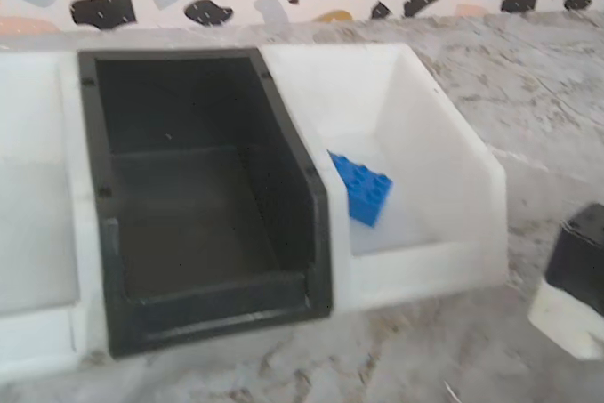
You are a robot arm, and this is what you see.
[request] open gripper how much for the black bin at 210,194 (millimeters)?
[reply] About 118 mm.
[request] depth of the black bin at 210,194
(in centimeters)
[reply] Looks like 42.0 cm.
